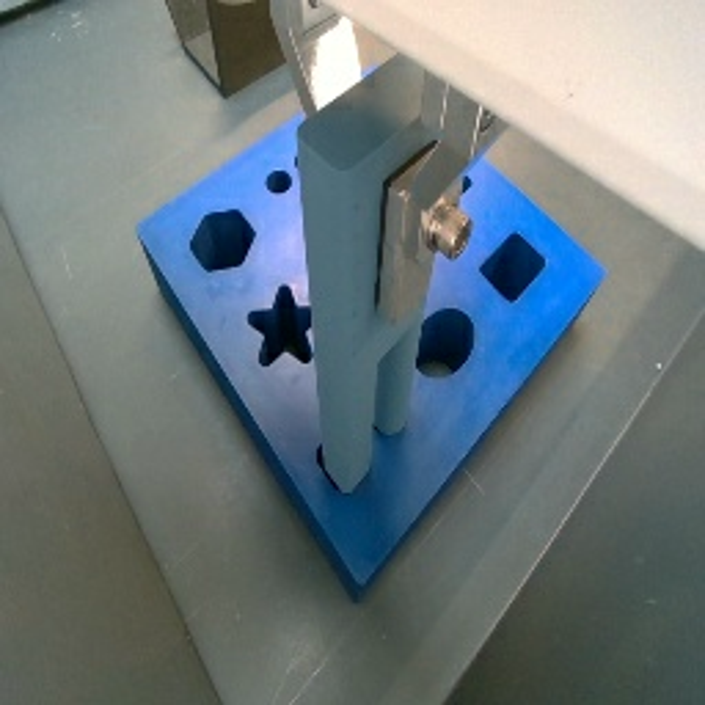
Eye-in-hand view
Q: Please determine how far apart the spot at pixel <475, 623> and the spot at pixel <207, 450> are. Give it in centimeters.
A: 18.4
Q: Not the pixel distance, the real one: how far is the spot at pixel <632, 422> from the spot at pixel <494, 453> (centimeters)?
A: 10.2
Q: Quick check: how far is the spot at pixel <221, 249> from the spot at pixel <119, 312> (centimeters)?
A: 8.6
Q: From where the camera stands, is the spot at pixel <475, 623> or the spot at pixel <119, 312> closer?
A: spot at pixel <475, 623>
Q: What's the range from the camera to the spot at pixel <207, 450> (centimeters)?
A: 28.5
